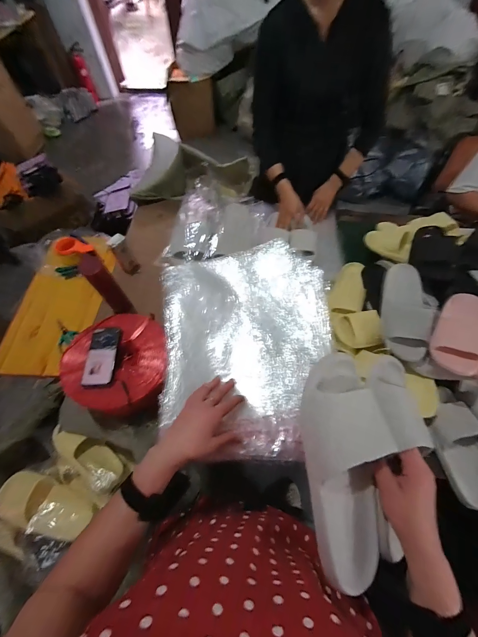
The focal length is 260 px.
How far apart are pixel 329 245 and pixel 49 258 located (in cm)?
110.8

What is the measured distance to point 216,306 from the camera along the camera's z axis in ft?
1.961

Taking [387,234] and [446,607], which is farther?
[387,234]

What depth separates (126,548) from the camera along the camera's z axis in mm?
357

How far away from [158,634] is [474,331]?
820 millimetres

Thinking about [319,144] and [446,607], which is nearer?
[446,607]

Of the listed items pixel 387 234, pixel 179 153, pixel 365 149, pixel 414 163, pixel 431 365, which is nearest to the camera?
pixel 431 365

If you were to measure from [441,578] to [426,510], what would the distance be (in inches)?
2.56

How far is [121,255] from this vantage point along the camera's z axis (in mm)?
982

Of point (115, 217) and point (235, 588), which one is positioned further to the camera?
point (115, 217)

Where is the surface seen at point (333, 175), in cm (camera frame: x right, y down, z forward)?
(37.4, -56.6, 104.3)

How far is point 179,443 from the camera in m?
0.405

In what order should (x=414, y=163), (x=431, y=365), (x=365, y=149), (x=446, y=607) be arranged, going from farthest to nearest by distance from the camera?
(x=414, y=163), (x=365, y=149), (x=431, y=365), (x=446, y=607)

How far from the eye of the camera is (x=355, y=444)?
0.338 meters

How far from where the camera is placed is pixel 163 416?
1.607 feet

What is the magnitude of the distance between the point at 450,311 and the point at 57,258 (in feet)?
4.386

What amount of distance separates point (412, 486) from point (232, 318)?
40.7 cm

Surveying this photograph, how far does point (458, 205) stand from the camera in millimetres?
1213

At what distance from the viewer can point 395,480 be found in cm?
34.7

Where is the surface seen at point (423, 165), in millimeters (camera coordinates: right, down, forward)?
(1495, -1244, 2141)

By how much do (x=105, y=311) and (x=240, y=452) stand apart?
2.385 ft

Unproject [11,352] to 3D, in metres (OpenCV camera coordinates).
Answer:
(-0.728, 0.109, 0.846)

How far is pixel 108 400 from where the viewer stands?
0.661m
